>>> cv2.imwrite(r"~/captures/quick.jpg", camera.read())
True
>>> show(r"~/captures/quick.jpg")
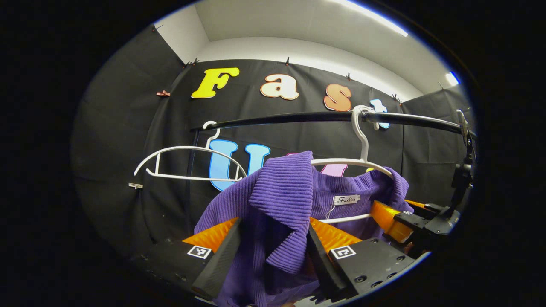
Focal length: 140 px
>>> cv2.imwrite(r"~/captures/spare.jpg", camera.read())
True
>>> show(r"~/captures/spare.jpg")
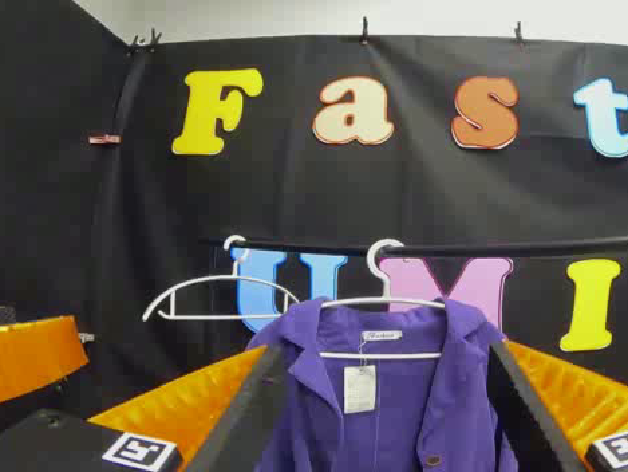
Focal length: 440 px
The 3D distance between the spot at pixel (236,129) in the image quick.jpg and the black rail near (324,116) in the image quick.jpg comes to 60.6 cm.
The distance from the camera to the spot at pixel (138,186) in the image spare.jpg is 121.7 cm.
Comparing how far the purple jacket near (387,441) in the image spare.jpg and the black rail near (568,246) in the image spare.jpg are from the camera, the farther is the purple jacket.
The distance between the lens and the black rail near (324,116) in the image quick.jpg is 19.5 cm.
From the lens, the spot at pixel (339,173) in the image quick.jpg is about 67.1 cm away.
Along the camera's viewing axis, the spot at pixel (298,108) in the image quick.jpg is 74.6 cm out.
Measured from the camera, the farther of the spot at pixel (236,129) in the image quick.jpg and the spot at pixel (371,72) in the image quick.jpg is the spot at pixel (371,72) in the image quick.jpg.
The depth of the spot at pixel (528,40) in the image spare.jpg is 106.5 cm.
